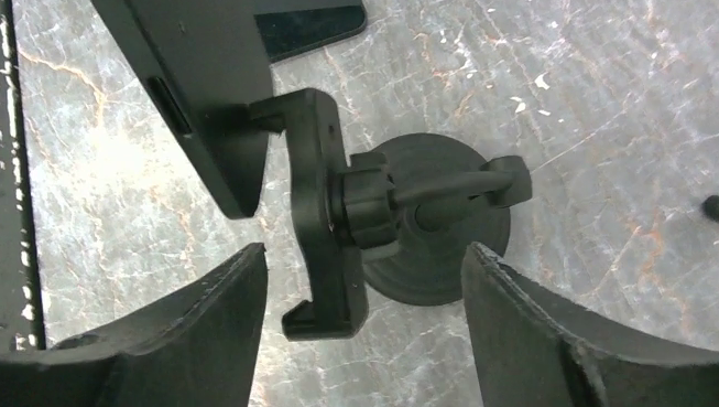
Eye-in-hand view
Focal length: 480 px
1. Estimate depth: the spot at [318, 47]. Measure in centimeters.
33.0
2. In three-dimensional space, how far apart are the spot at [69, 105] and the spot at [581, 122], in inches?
13.8
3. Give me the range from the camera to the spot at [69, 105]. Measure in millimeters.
316
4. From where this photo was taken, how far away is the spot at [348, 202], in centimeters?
14.2
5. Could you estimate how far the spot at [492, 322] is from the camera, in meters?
0.114
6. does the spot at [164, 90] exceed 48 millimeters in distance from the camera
Yes.
